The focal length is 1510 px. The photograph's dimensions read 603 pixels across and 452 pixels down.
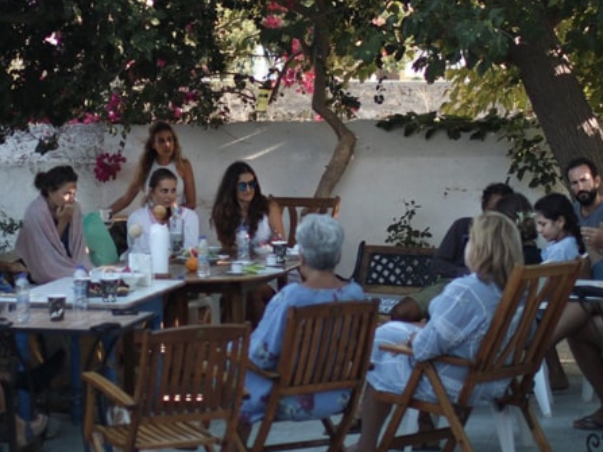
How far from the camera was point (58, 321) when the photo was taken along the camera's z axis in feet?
22.0

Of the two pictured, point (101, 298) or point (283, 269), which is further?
point (283, 269)

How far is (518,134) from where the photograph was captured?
39.0ft

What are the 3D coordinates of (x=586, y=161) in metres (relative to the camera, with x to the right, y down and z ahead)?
(1.68, -0.38, 9.03)

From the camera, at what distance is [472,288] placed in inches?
260

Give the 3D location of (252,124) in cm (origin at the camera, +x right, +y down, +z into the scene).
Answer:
(-40, -84, 1257)

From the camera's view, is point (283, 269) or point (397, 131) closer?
point (283, 269)

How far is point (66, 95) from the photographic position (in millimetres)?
9732

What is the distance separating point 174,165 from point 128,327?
174 inches

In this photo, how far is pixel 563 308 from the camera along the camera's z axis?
6.65 metres

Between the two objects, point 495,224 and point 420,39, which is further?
point 420,39

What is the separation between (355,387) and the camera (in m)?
6.20

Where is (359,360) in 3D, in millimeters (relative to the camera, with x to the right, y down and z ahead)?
(237, 552, 6234)

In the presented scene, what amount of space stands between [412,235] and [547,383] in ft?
12.7

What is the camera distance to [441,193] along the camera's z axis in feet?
40.0

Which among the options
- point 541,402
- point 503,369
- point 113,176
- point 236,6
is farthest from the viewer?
point 113,176

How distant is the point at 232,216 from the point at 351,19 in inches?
76.1

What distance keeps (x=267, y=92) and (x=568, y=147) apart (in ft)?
12.0

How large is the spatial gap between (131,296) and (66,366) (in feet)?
2.37

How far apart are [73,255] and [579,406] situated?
299 cm

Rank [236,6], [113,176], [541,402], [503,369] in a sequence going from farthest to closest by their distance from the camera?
[113,176], [236,6], [541,402], [503,369]

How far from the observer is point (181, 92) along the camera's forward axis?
10.4 metres

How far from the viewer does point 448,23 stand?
29.9 ft
